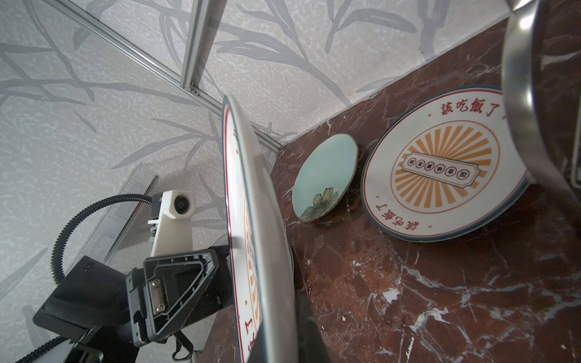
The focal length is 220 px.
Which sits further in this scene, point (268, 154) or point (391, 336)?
point (268, 154)

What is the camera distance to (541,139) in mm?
118

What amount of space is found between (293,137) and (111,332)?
2.241ft

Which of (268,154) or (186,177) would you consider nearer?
(186,177)

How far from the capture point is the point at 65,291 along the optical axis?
0.696ft

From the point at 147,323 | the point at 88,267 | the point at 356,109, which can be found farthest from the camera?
the point at 356,109

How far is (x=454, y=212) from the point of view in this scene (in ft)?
0.792

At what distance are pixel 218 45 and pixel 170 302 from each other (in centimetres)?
58.8

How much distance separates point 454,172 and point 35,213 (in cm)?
90.5

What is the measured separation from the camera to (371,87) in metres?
0.505

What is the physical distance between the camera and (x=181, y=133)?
747 millimetres

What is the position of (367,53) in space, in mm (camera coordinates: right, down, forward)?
(160, -250, 457)

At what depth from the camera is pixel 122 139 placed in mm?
659

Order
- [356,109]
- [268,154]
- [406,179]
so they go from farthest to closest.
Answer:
1. [268,154]
2. [356,109]
3. [406,179]

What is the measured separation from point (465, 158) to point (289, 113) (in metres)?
0.534

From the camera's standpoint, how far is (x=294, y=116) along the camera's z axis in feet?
2.374

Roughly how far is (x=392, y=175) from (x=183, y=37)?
0.625 meters

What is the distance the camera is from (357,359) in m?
0.262

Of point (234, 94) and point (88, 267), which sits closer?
point (88, 267)

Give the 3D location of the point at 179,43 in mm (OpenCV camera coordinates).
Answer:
(-317, -367, 609)

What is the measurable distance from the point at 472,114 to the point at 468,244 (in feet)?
0.498

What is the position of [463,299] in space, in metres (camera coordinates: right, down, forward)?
(0.165, 0.105, 0.210)

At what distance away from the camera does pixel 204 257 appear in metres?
0.186
